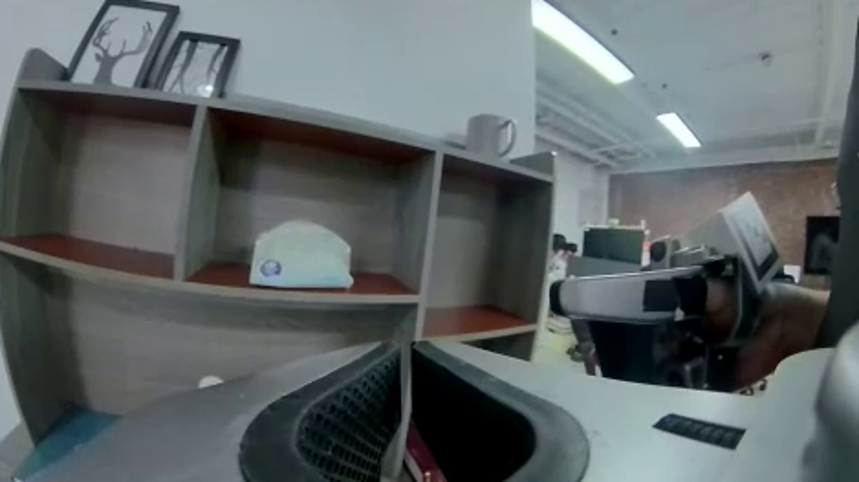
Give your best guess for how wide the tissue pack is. approximately 3.4 inches
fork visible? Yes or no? no
